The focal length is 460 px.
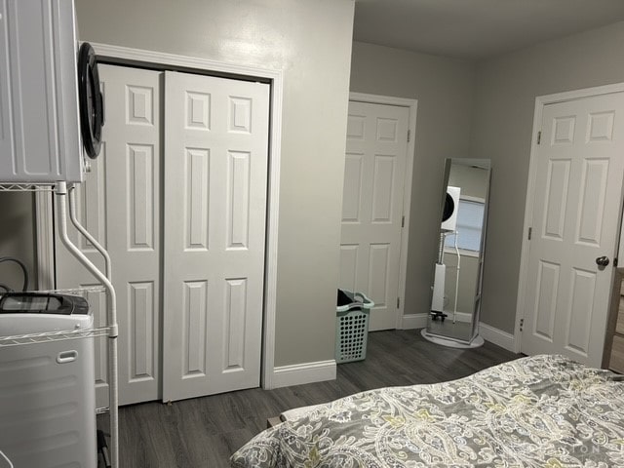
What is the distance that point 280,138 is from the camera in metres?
2.82

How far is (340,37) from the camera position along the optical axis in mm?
2916

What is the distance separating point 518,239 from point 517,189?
42 cm

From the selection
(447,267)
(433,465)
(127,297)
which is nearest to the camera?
(433,465)

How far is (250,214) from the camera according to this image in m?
2.83

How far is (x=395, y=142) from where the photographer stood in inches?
162

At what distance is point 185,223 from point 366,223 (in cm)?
188

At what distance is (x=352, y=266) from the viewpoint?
4.12 metres

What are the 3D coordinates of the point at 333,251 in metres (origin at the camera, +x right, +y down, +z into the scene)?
(0.15, 0.12, 3.10)

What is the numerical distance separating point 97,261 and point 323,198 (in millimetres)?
1399

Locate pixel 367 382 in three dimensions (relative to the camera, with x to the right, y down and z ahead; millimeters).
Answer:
(383, 1033, 3182)

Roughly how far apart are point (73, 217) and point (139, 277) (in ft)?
2.72

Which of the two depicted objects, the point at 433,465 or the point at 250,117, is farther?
the point at 250,117

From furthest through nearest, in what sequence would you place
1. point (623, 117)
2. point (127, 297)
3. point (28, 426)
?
1. point (623, 117)
2. point (127, 297)
3. point (28, 426)

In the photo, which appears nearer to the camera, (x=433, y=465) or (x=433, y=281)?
(x=433, y=465)

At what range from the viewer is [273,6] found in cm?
271

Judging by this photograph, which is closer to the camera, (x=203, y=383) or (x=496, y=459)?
(x=496, y=459)

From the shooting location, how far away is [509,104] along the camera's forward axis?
396cm

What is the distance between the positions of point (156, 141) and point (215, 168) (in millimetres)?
357

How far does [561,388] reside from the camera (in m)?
1.70

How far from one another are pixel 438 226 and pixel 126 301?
2874mm

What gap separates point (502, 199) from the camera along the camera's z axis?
4055 mm

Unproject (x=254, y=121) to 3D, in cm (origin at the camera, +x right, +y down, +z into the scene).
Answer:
(-34, -68, 275)
